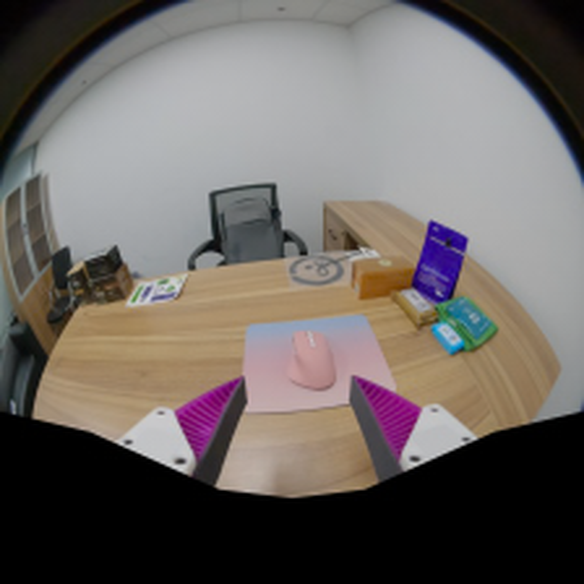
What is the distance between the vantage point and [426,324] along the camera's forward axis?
0.449m

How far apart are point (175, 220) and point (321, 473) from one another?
1968 mm

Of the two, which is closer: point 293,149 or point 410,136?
point 410,136

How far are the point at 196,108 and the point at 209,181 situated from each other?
672 mm

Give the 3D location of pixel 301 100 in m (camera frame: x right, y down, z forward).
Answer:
(0.066, -1.465, 1.278)

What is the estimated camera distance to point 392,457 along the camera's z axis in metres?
0.063

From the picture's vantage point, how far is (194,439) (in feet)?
0.257

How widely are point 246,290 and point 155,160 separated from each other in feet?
5.416

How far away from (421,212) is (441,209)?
0.647 ft

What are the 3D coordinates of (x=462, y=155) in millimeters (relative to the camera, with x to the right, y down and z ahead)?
(731, -585, 617)

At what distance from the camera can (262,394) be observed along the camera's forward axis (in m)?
0.346

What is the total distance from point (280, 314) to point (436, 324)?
14.03 inches

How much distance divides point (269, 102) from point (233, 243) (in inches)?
46.33

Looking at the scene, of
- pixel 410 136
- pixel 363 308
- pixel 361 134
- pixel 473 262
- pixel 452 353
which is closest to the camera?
pixel 452 353

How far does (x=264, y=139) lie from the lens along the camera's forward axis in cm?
144.1

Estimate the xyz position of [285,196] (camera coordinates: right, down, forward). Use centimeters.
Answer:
(-5.6, -75.2, 171.1)

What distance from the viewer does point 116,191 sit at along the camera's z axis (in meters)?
1.415

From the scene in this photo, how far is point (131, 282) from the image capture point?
0.661m

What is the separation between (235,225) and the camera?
1228mm

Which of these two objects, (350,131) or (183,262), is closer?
(350,131)

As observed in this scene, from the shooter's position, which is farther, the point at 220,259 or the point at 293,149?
the point at 220,259

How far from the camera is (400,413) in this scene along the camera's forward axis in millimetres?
96

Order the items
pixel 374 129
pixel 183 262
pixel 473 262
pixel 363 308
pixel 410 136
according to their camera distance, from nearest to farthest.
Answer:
pixel 363 308 → pixel 473 262 → pixel 410 136 → pixel 374 129 → pixel 183 262
